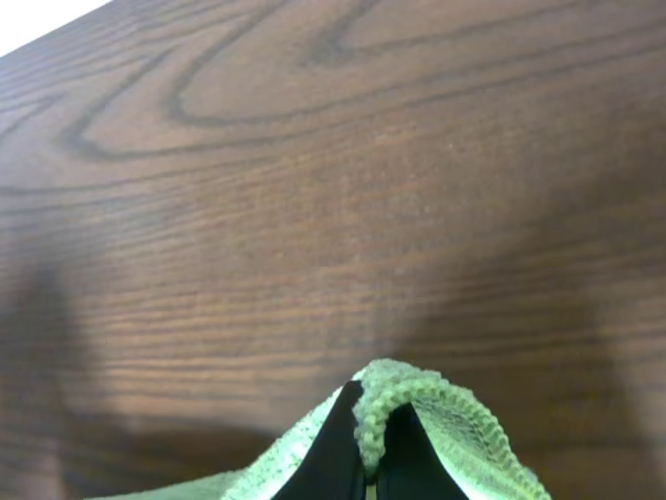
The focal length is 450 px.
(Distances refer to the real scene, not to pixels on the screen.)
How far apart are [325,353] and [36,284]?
221 mm

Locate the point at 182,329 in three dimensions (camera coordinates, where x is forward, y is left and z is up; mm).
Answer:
(248, 80, -43)

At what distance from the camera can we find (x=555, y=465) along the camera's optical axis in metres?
0.156

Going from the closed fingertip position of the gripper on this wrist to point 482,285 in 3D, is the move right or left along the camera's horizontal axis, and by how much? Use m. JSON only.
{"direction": "right", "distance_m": 0.054}

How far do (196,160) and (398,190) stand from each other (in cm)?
12.8

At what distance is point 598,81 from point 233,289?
0.632 ft

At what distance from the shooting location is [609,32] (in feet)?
0.572

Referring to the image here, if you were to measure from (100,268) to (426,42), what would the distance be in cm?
23.0

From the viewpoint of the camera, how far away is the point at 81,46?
1.126ft

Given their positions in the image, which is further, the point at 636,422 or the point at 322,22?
the point at 322,22

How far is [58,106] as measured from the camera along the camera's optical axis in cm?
34.1

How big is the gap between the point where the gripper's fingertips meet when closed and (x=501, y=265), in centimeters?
10.7

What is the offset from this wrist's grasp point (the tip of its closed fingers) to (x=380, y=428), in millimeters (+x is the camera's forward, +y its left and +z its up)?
(-24, 0, 6)

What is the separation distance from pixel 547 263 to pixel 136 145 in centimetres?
25.2

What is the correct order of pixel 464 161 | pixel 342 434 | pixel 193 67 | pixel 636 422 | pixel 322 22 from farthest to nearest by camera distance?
1. pixel 193 67
2. pixel 322 22
3. pixel 464 161
4. pixel 636 422
5. pixel 342 434

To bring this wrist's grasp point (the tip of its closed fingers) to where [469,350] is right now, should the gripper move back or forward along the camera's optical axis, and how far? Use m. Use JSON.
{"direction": "forward", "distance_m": 0.083}

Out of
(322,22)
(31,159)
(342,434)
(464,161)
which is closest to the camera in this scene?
(342,434)

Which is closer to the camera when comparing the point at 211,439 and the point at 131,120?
the point at 211,439

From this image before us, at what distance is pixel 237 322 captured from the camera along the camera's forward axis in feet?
0.761

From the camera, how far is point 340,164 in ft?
0.727

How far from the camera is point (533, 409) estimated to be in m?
0.162

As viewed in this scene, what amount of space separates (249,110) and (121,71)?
122 mm

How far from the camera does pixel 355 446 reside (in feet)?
0.218

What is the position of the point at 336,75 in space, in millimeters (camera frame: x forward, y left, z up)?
(233, -2, 90)

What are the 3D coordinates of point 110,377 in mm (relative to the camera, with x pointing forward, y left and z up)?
(266, 126, -72)

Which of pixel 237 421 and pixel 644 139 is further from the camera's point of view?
pixel 237 421

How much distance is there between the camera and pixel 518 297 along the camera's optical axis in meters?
0.172
